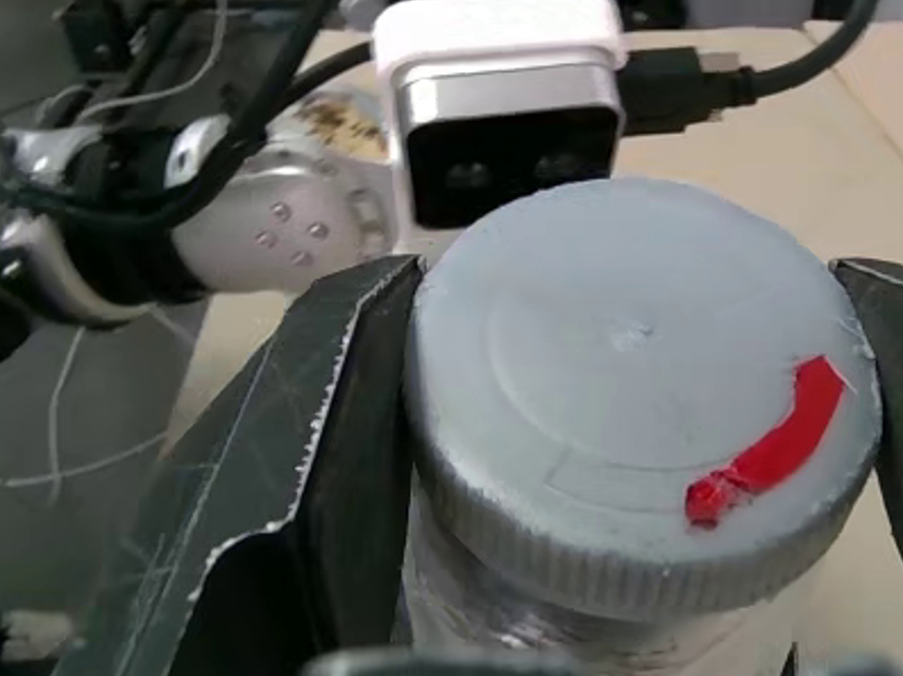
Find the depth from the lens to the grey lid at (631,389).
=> about 8.2 cm
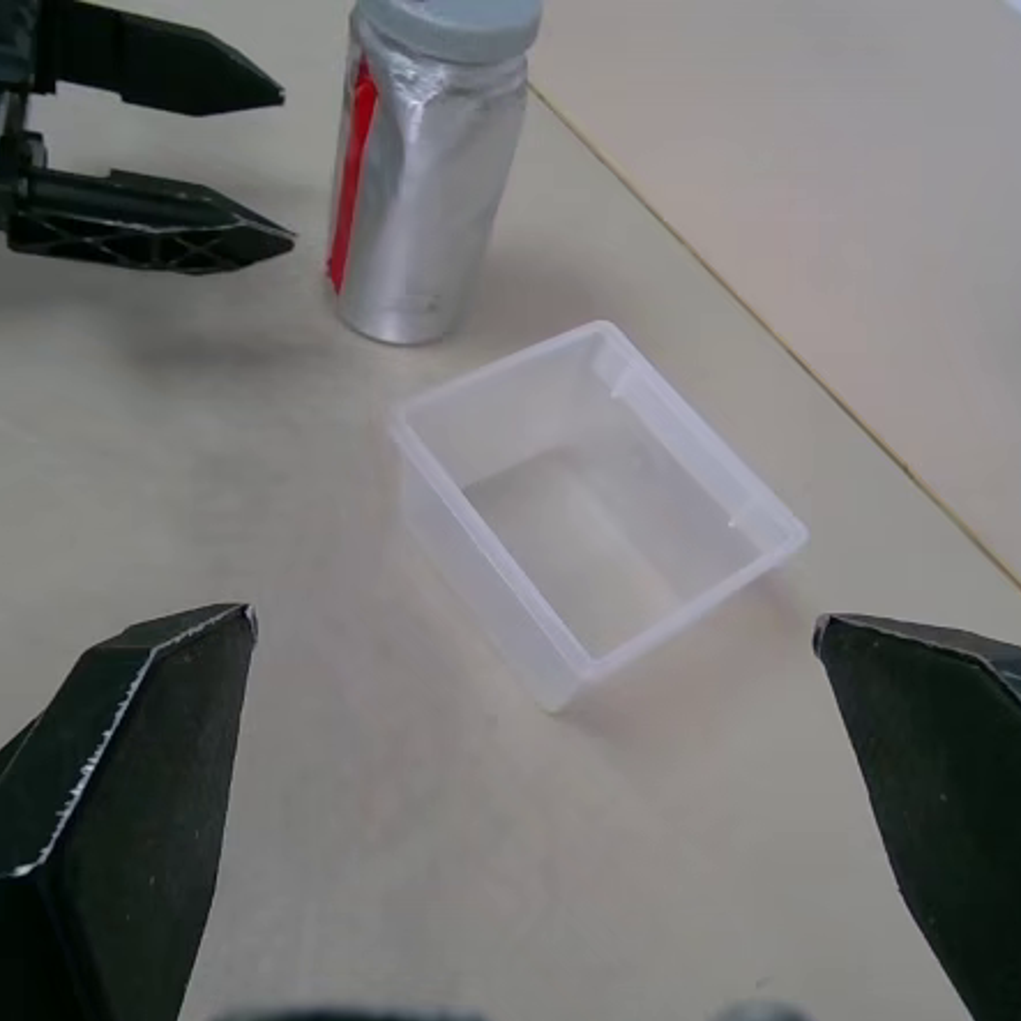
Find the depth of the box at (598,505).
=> about 28.7 cm
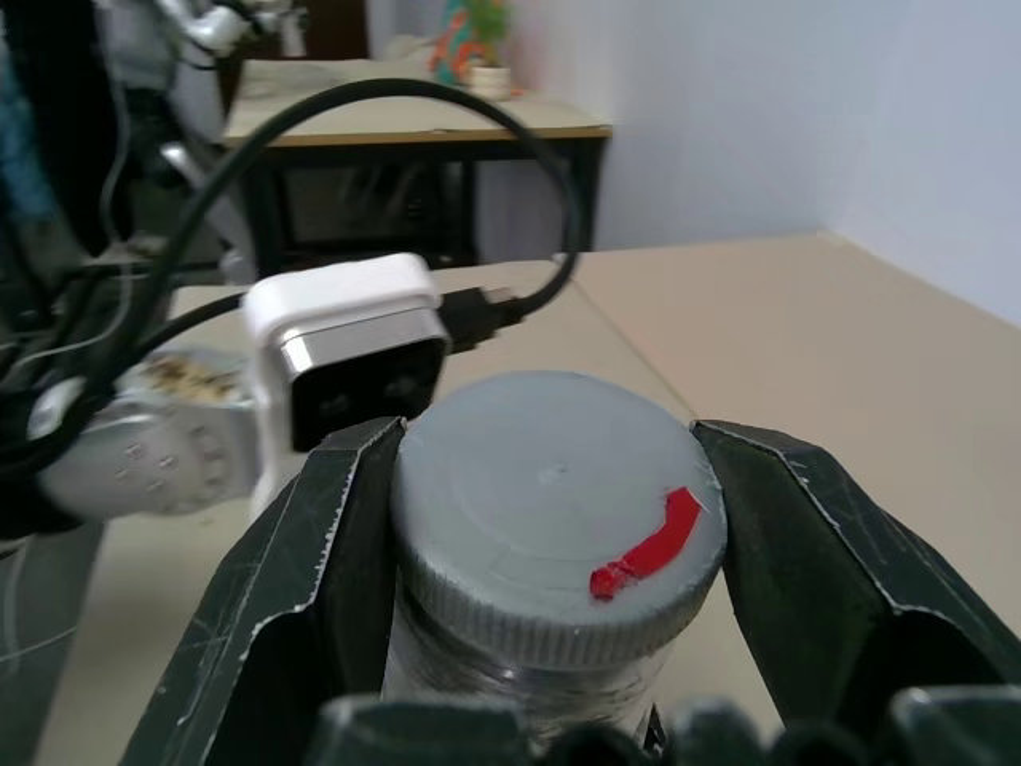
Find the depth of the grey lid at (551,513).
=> about 8.1 cm
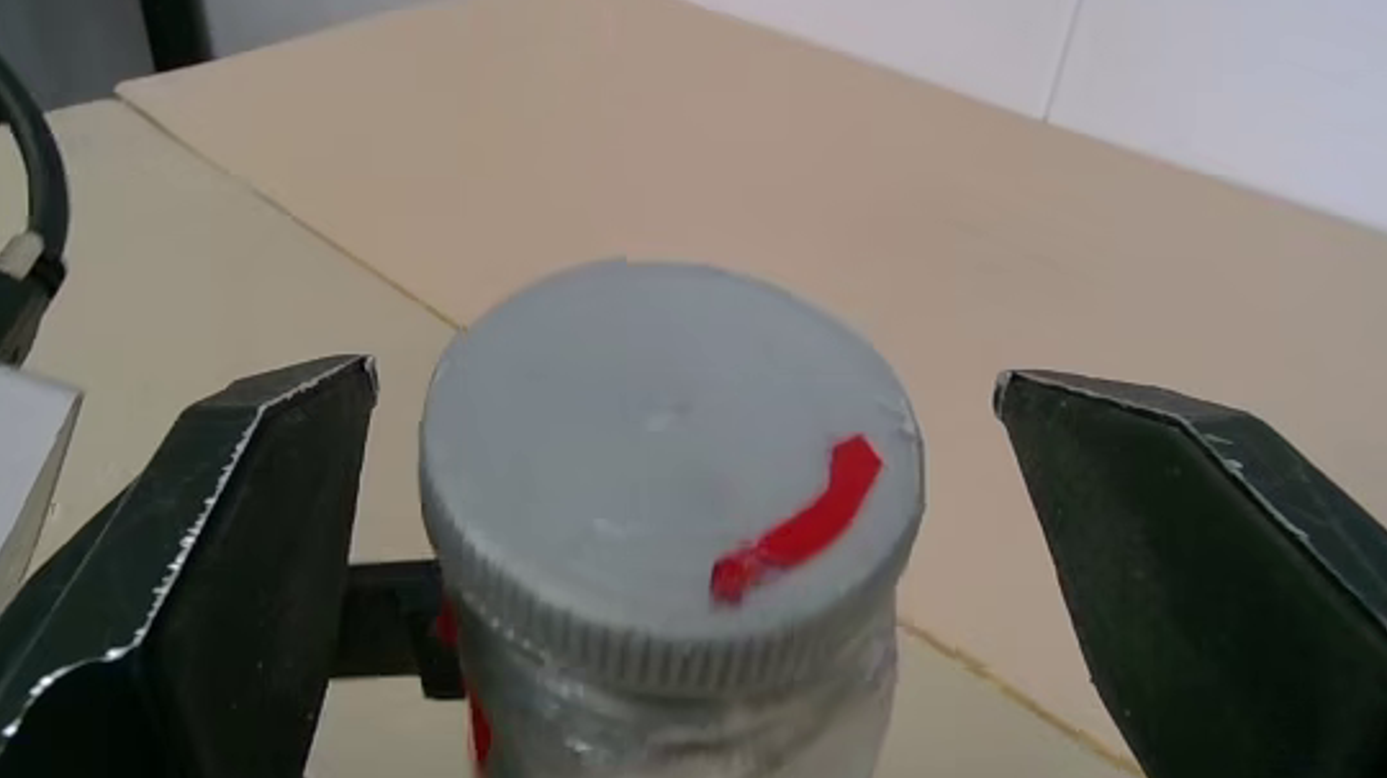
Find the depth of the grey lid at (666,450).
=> about 8.0 cm
